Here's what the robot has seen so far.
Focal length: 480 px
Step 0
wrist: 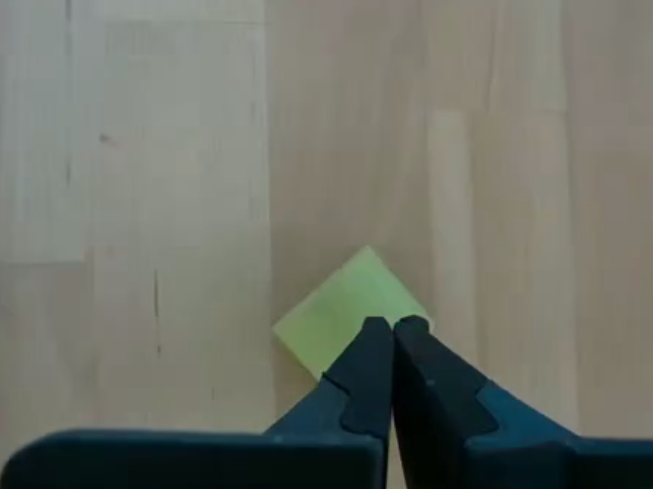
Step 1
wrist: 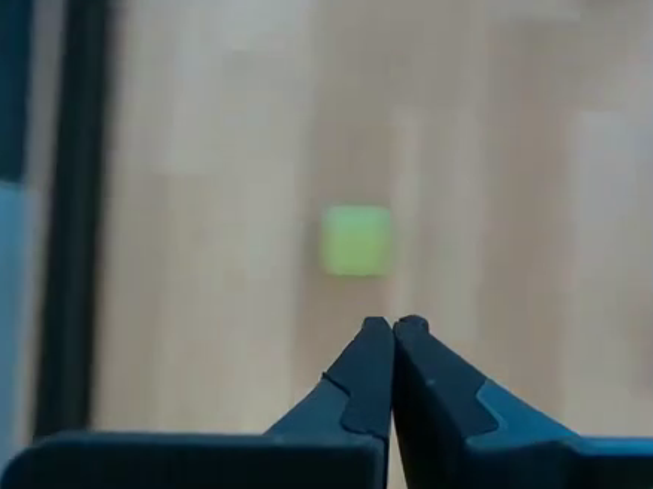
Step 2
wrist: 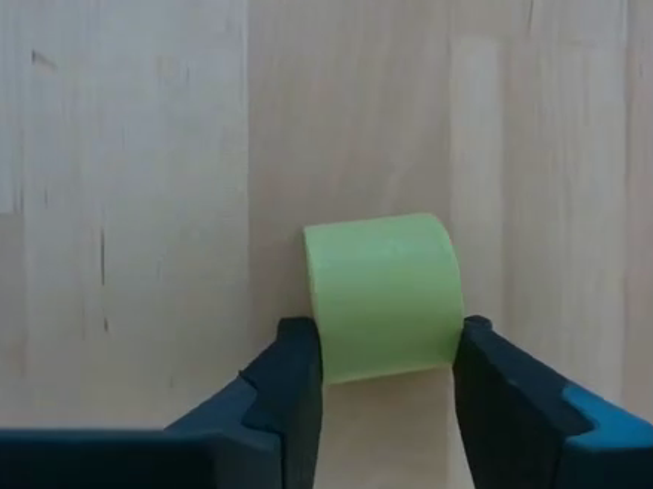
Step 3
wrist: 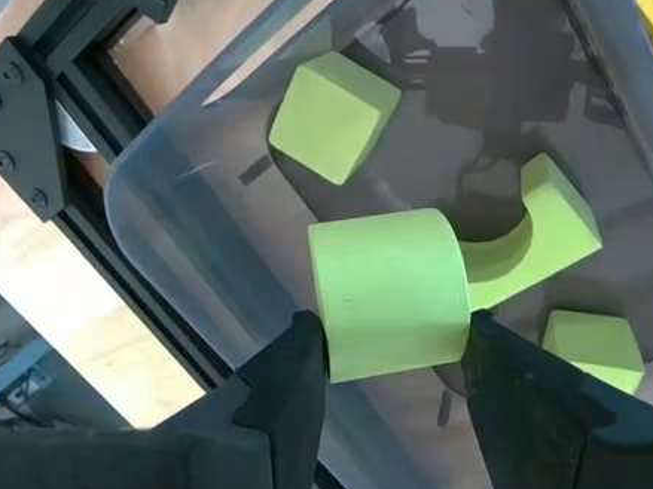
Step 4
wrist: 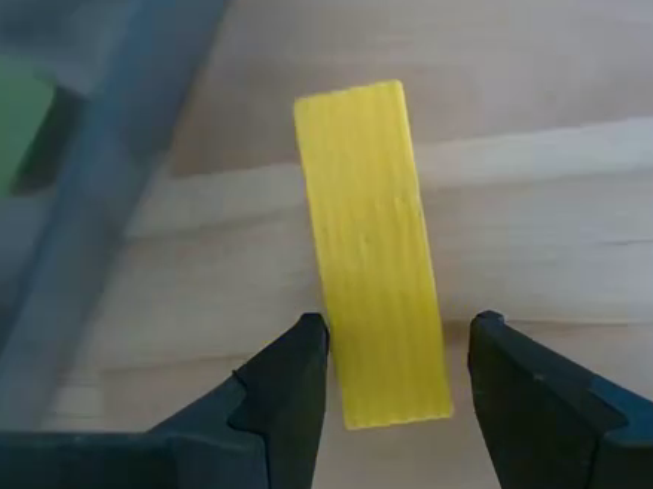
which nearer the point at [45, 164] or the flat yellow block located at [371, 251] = flat yellow block located at [371, 251]
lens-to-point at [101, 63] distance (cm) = 12.3
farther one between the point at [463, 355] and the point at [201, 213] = point at [201, 213]
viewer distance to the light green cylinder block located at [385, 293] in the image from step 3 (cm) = 9.5
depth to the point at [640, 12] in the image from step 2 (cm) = 11.6
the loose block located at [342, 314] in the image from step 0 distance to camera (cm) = 13.6
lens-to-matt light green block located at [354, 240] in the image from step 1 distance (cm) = 25.0
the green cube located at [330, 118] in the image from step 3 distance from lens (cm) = 15.1
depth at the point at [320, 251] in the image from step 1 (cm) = 25.0
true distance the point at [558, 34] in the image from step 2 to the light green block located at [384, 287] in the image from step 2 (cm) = 7.6
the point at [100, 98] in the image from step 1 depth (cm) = 24.4
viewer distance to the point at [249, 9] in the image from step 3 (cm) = 17.6
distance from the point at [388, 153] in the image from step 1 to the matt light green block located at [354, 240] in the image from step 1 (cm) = 4.9
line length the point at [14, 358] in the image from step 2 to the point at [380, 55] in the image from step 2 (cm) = 10.1
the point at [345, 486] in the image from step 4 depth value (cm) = 11.7
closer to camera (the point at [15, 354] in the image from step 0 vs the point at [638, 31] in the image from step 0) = point at [15, 354] in the image from step 0
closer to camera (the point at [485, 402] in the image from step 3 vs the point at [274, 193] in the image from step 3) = point at [485, 402] in the image from step 3
